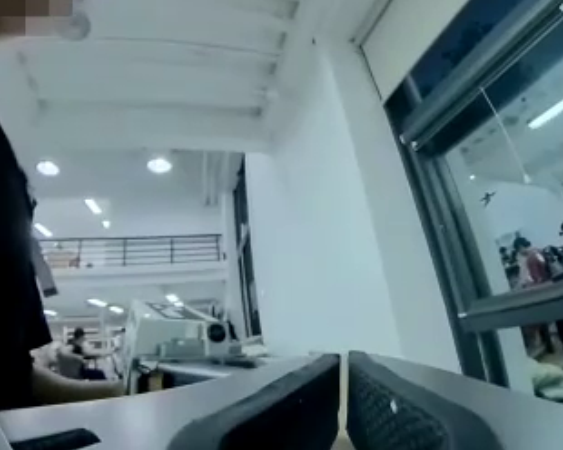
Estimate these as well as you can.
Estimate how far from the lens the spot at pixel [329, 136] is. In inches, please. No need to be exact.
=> Maybe 49 inches.
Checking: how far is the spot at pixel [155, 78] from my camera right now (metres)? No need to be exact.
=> 1.86 metres or so.
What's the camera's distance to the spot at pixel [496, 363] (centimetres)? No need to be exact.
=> 80 centimetres.
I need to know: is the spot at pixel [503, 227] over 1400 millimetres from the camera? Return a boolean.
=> false
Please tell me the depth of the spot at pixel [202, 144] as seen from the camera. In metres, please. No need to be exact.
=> The depth is 2.20 metres.
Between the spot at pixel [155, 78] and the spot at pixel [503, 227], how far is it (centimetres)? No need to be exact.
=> Roughly 230 centimetres in a straight line.
